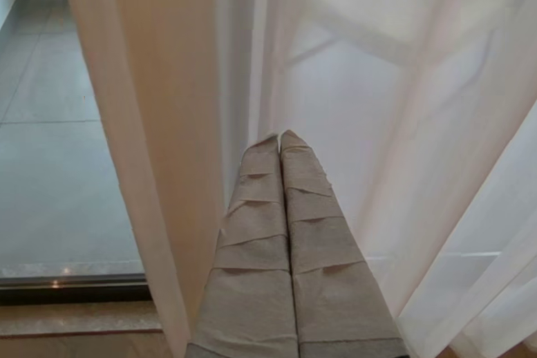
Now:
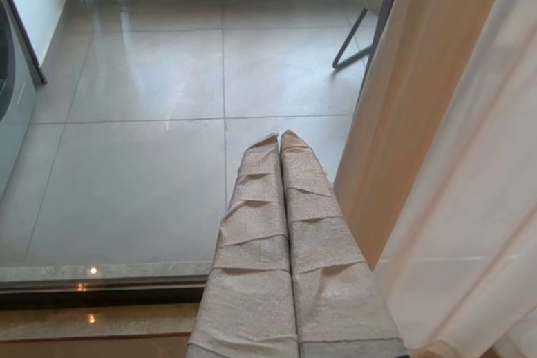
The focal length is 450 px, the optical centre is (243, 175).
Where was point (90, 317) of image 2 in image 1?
out of view
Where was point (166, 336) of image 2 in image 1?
[71, 335]
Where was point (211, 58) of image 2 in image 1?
hidden
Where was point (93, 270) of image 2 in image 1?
[9, 270]
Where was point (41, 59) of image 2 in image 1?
out of view
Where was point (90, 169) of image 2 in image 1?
[19, 170]
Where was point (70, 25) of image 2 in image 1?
[18, 26]
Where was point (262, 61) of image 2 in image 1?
hidden
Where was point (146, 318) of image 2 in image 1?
[54, 319]
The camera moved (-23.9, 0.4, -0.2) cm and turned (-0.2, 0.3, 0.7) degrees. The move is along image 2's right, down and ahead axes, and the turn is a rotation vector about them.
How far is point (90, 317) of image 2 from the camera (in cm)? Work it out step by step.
Same point in image 1: out of view, so can't triangulate
Estimated depth ≈ 115.3 cm
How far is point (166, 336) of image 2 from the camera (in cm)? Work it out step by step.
Same point in image 1: (71, 335)
Lens distortion: small
Corrected for the turn = (71, 335) rotated by (0.2, -0.3, -0.7) degrees = (70, 336)
Parallax in x = 70 - 166 = -96 px
Pixels from centre = 70 - 243 = -173 px
Depth = (focal length × move right - pixels from centre × move ahead) / parallax = (450 × (-23.9) - (-173) × (-0.2)) / (-96) = (-10755 - 34.6) / (-96) = -10789.6 / (-96) = 112.4 cm
